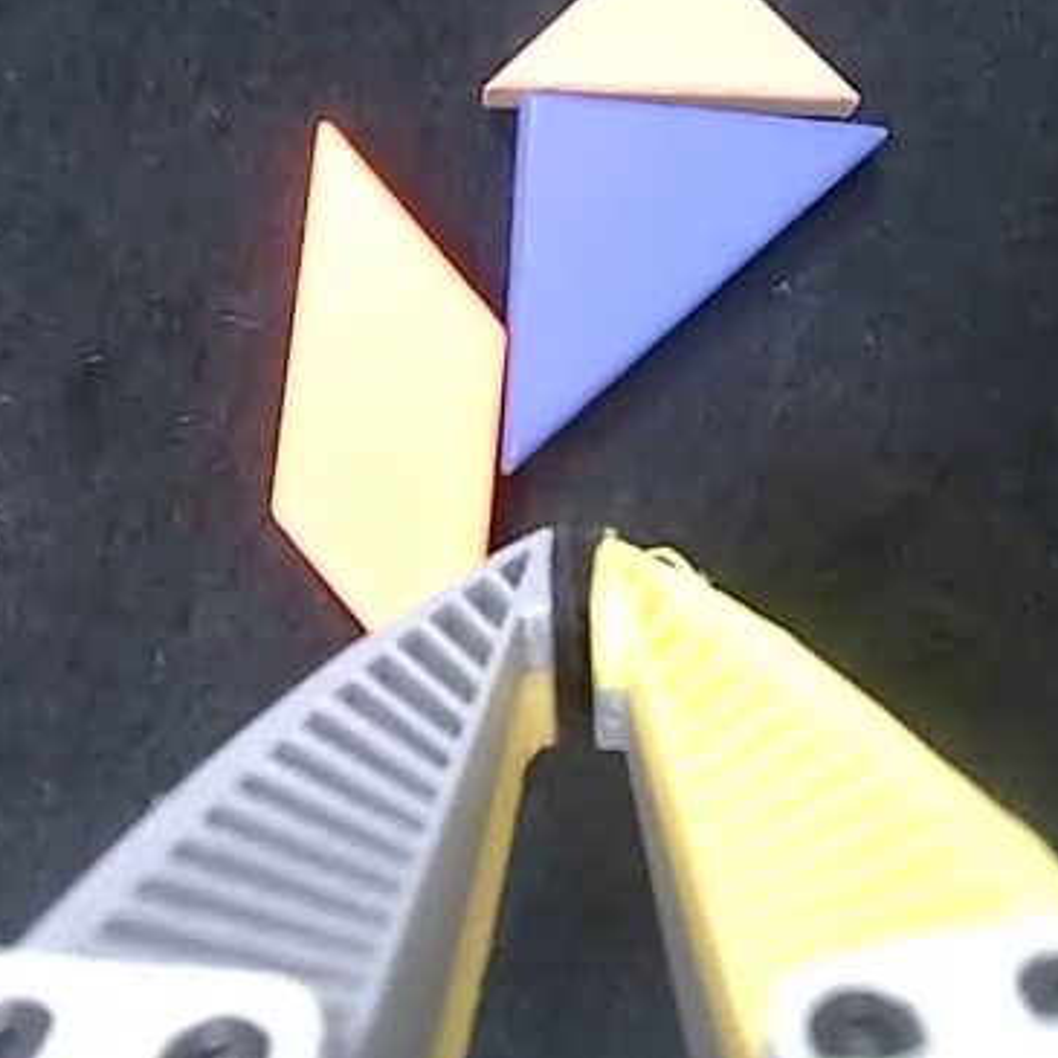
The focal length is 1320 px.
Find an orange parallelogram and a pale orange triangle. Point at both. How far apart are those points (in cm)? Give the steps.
Orange parallelogram: at (381, 386), depth ~ 15.9 cm
Pale orange triangle: at (676, 33), depth ~ 16.9 cm
Gap across the image ~ 5.8 cm
Depth gap = 16.9 - 15.9 = 1.0 cm
Total distance = sqrt(gap across the image**2 + depth gap**2) = sqrt(5.8**2 + 1.0**2) = 5.9 cm
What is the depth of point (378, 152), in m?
0.17
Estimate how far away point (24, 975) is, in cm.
7.2
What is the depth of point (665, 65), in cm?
16.8
